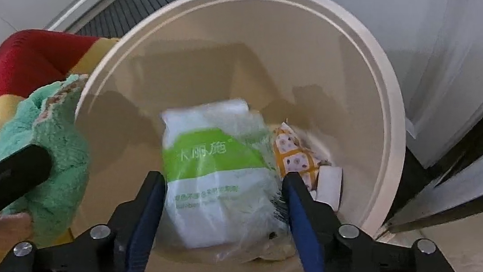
(1) Does the plastic bag @ (222, 210) have a width larger than 3cm?
a. Yes b. No
Solution: a. Yes
(2) Moving the cloth @ (32, 59) horizontally to reach the plastic bag @ (222, 210): right or left?
a. left b. right
Solution: b. right
(3) The cloth @ (32, 59): which way does the cream round trash bin @ (279, 47) have to move to get there, right or left?
a. right b. left
Solution: b. left
